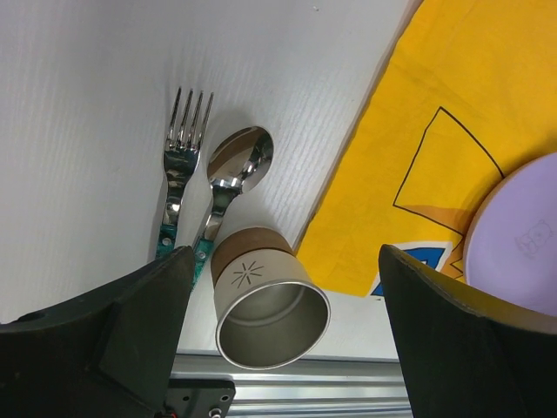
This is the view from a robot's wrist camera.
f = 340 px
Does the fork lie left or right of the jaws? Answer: Left.
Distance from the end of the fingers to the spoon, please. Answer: 9.8 cm.
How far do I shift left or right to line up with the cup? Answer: Left 0.9 cm.
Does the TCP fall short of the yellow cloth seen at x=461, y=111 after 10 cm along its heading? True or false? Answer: True.
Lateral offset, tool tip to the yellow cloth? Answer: Right 14.6 cm.
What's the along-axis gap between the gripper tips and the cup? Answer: 3.1 cm.
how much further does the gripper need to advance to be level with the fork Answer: 9.4 cm.
